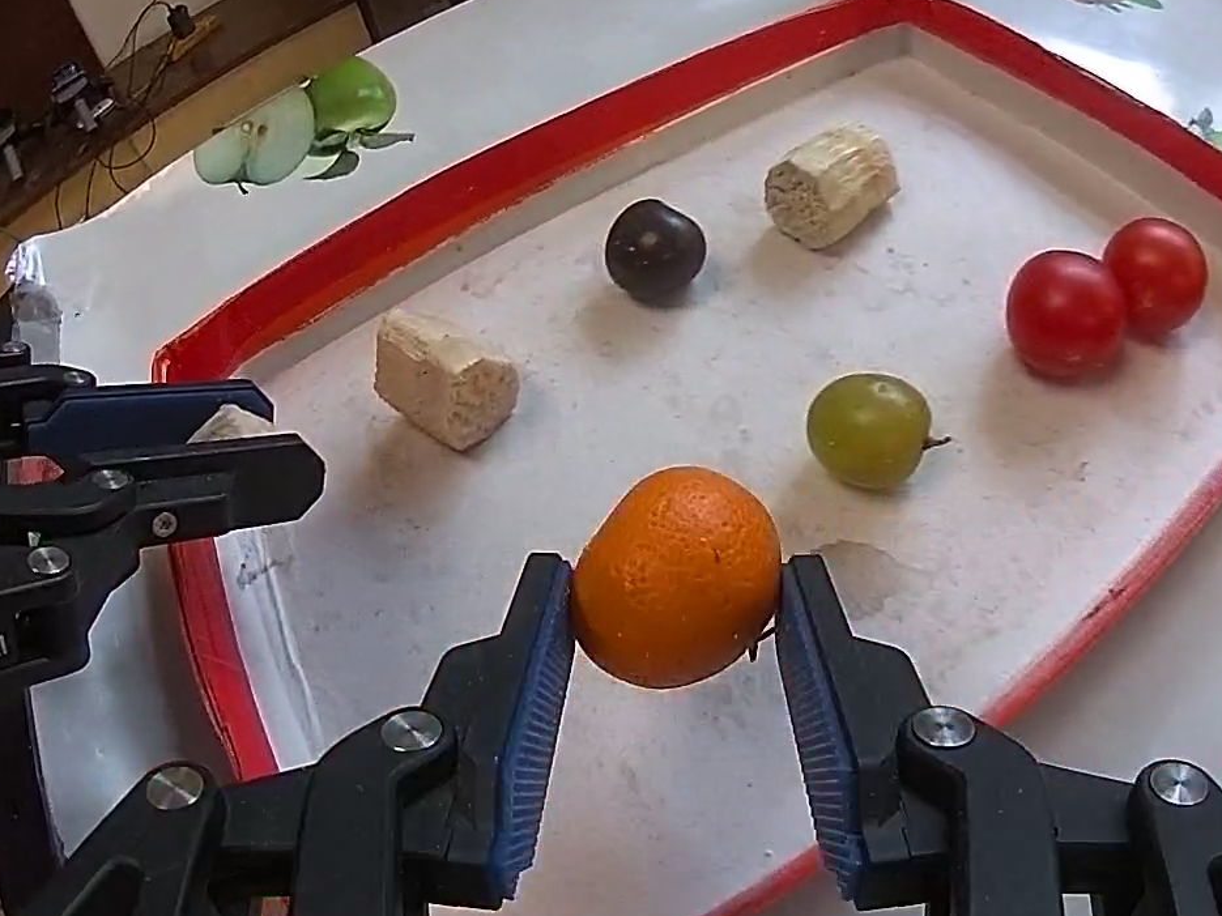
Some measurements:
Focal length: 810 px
Measured horizontally, which is nearer the right border of the photo: the green grape-like fruit near (867, 431) or the dark plum near (655, 251)? The green grape-like fruit.
If the camera image were flipped horizontally, on which side of the green grape-like fruit near (867, 431) would the dark plum near (655, 251) appear, left or right? Right.
